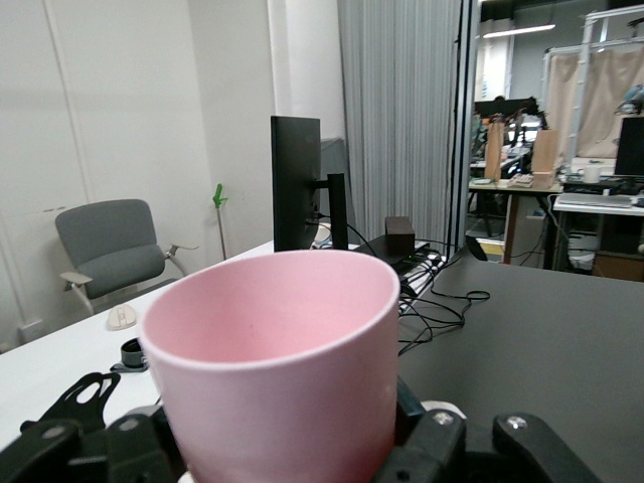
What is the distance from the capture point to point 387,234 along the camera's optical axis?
118.7 cm

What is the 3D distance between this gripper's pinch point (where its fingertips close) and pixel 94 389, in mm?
717

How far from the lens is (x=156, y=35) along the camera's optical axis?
7.184ft

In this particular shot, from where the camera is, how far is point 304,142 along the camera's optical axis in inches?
35.11

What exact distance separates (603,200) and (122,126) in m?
2.60

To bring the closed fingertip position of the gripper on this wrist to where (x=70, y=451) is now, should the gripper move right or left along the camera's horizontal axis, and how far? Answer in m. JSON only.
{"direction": "left", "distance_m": 0.058}

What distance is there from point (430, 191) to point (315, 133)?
153.1 cm

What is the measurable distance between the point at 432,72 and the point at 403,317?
5.903ft

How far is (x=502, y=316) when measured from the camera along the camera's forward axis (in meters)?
0.89

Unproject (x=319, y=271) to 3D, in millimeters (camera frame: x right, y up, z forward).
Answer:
(-2, -9, 136)

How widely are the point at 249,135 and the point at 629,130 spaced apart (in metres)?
2.18

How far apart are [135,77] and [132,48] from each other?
147 millimetres

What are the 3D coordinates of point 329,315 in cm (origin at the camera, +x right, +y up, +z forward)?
(0.1, -2.4, 13.6)

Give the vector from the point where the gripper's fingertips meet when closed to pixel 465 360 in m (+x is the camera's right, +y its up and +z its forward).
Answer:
(0.276, -0.156, 0.572)

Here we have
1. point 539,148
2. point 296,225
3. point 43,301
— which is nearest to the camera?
point 296,225

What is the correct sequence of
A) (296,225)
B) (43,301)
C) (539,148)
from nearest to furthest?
1. (296,225)
2. (43,301)
3. (539,148)

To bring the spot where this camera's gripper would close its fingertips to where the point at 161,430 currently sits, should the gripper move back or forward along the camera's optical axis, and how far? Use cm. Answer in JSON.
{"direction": "back", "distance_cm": 4.8}

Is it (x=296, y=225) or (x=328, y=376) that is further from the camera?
(x=296, y=225)

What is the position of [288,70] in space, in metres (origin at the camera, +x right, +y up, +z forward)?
(-0.201, 0.950, 2.111)

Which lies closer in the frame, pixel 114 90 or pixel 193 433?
pixel 193 433

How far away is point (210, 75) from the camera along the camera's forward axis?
2390 mm

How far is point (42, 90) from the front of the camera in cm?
176.9

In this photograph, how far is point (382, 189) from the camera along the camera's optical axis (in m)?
2.57

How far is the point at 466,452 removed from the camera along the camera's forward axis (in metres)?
0.10

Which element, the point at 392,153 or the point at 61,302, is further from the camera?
the point at 392,153

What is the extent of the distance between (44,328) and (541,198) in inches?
112.52

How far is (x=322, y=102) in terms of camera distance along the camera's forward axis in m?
2.38
